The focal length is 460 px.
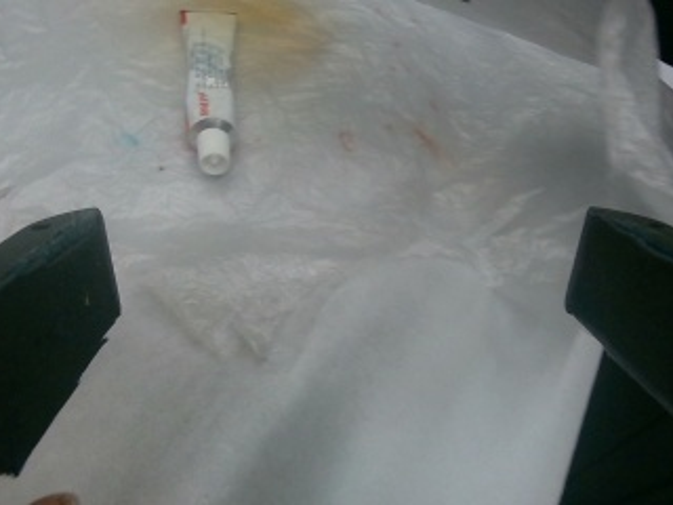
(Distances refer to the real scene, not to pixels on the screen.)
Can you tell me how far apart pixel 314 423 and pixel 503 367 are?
0.264 feet

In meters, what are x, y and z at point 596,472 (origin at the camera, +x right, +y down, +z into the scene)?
(0.095, 0.080, 0.169)

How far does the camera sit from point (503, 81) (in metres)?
0.298

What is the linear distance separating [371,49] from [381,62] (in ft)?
0.042

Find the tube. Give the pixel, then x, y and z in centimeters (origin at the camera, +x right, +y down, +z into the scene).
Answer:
(213, 89), at (-5.9, -7.8, 21.6)

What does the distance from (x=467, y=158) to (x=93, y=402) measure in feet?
0.683

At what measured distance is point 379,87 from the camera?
0.268 meters

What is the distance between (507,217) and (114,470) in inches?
7.83

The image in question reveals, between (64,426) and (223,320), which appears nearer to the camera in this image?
(64,426)

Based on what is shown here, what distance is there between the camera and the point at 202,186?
202 millimetres

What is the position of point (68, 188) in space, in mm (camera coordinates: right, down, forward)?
(-112, -27, 186)

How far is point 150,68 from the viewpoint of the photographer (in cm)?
23.6

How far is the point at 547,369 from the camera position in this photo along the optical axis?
189 millimetres

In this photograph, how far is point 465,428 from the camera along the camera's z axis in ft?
0.553

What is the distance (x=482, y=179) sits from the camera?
24.2cm

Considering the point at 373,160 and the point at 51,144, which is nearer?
the point at 51,144

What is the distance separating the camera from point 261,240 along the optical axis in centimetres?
19.3

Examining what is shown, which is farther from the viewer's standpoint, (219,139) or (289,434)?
(219,139)
